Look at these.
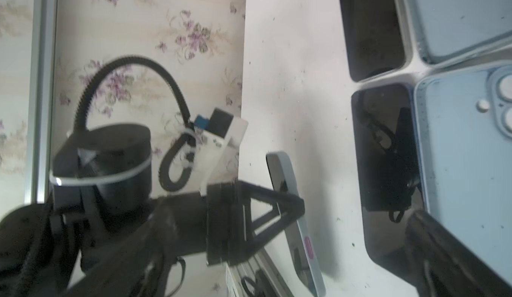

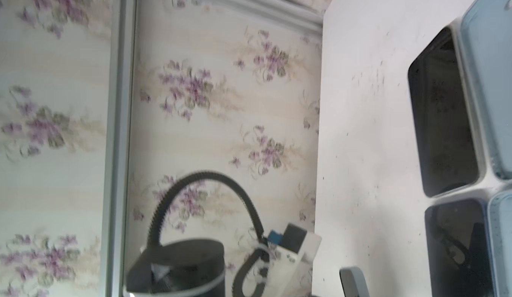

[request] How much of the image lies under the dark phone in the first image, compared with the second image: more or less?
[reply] more
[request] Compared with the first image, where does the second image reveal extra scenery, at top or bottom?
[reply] top
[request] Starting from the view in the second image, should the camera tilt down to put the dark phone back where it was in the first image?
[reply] yes
